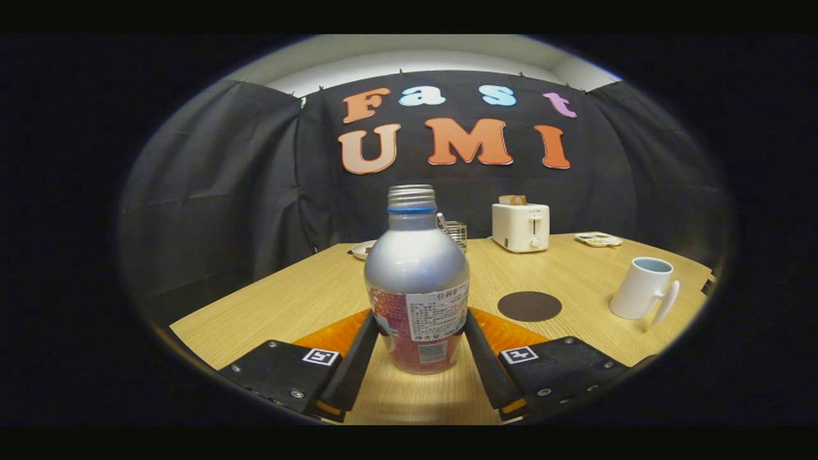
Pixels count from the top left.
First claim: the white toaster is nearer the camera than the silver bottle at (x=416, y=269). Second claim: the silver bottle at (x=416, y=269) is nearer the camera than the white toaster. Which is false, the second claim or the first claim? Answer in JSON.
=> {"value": "the first claim"}
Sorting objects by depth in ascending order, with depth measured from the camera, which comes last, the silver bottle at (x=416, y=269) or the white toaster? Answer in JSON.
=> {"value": "the white toaster"}
